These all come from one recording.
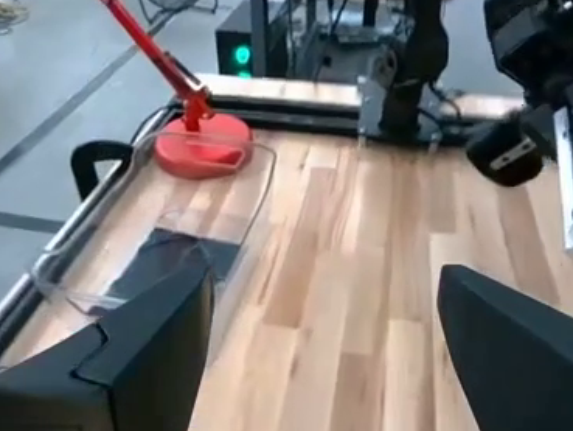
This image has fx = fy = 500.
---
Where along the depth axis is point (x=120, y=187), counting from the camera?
Around 68.0 cm
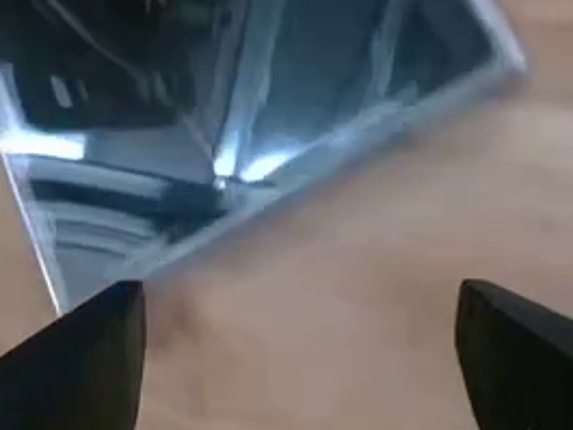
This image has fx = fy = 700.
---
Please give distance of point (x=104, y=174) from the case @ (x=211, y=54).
Around 4.4 cm
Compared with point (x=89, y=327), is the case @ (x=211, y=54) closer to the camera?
No
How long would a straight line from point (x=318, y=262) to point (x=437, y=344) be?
Around 3.0 cm
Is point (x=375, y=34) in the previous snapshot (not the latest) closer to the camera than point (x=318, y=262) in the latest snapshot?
No
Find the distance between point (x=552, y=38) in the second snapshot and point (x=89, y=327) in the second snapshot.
Around 9.8 cm
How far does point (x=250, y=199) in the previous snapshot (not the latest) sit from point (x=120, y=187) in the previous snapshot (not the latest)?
Around 17.7 cm
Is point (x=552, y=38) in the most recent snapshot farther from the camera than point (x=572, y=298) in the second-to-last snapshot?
No
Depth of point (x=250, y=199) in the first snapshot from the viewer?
Around 67.6 cm
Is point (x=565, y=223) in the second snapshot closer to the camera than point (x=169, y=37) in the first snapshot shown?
Yes
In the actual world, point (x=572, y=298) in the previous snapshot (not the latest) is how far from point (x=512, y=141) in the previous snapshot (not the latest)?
Around 21.0 cm
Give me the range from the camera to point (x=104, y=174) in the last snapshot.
Around 18.1 cm
